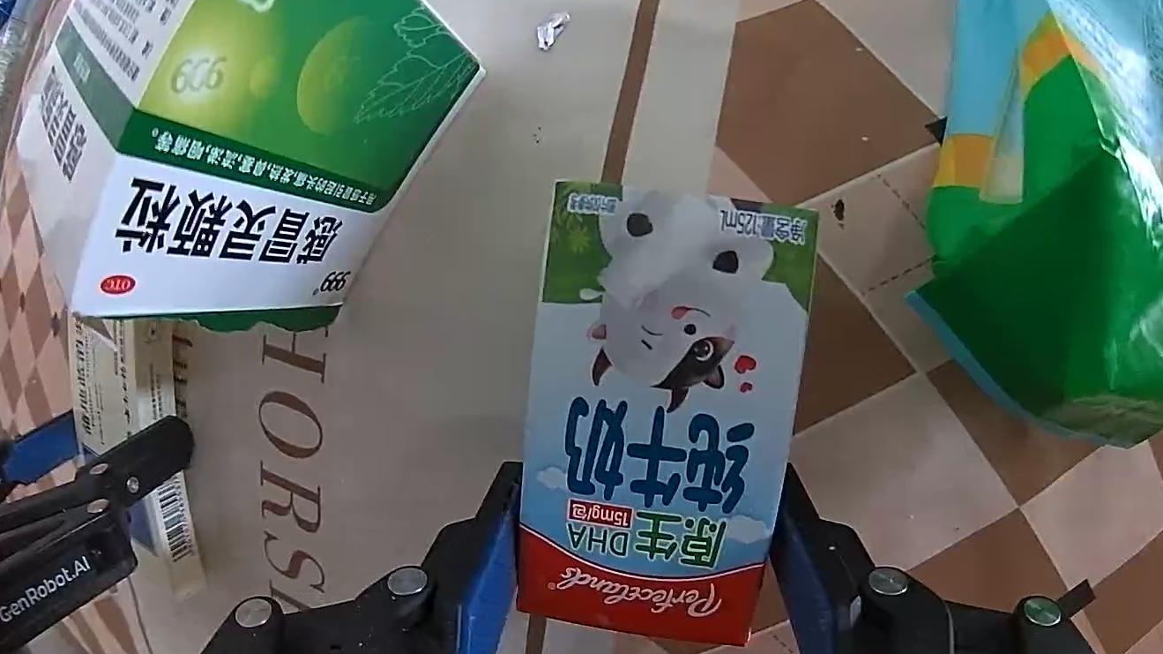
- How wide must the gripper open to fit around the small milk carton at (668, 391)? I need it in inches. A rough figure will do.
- 2in
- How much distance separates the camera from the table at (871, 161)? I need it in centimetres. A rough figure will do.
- 12cm
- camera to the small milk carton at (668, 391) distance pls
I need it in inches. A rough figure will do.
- 4in
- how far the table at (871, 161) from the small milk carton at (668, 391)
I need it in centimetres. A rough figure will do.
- 8cm
